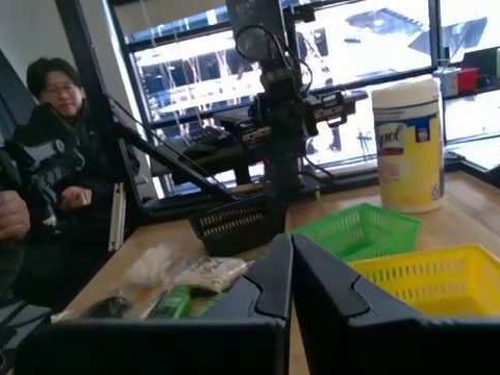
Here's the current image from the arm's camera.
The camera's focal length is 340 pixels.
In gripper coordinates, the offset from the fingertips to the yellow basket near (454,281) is 18.9 cm to the right, 15.9 cm down and 19.8 cm forward.
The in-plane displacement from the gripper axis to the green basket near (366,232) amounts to 14.4 cm to the right and 18.8 cm down.
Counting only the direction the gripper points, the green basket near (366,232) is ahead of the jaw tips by 35.8 cm.
